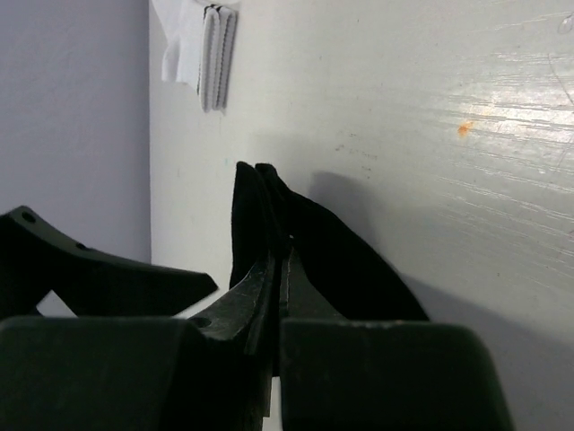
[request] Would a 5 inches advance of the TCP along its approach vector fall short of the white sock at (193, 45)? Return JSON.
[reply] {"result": true}
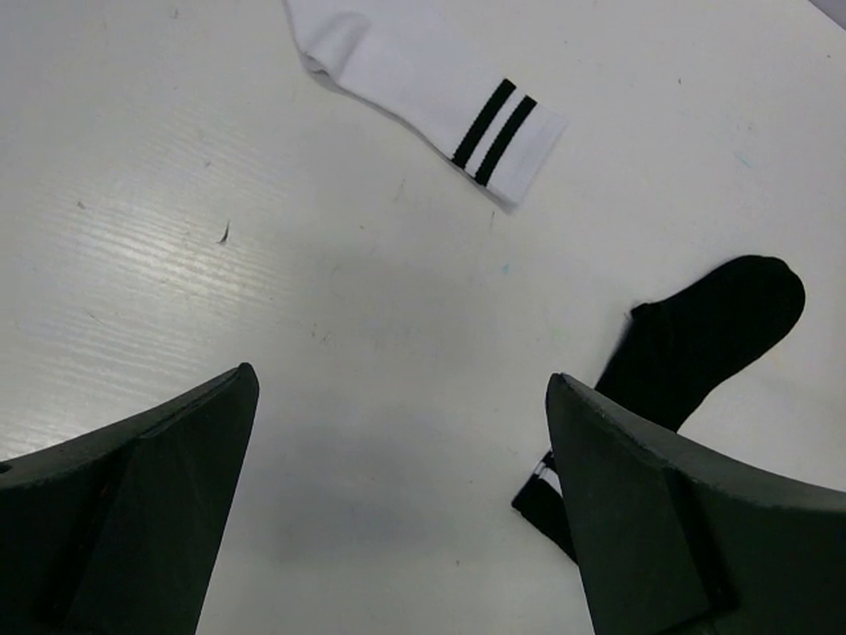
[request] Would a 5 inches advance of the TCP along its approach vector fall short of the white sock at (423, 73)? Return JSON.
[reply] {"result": true}
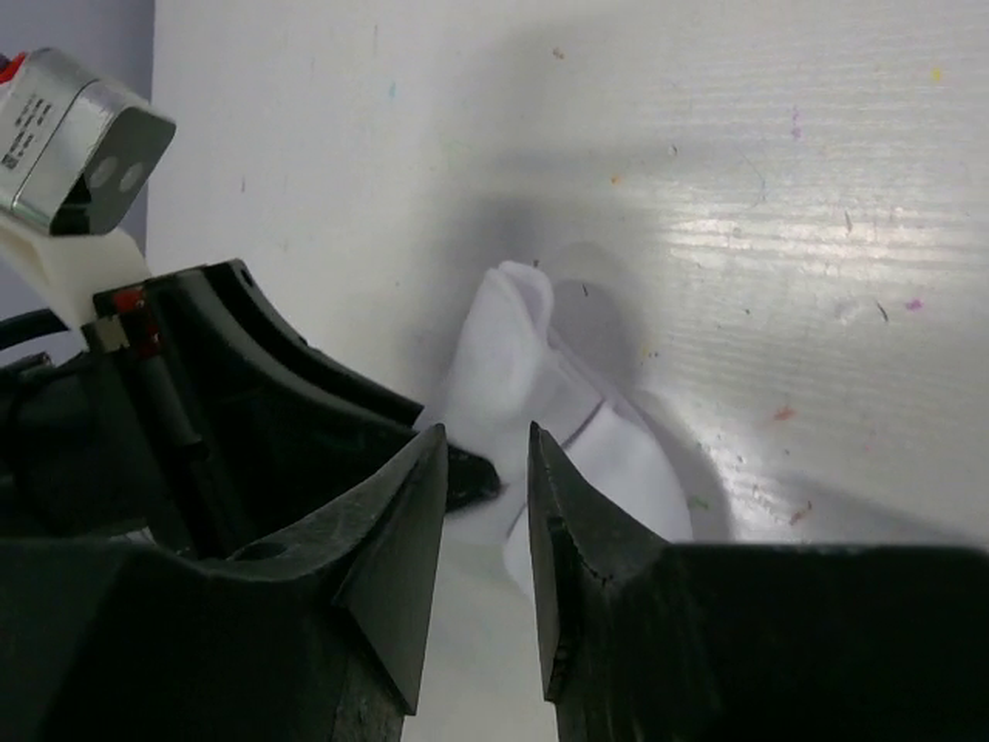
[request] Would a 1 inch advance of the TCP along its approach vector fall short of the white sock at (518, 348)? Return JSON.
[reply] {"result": true}
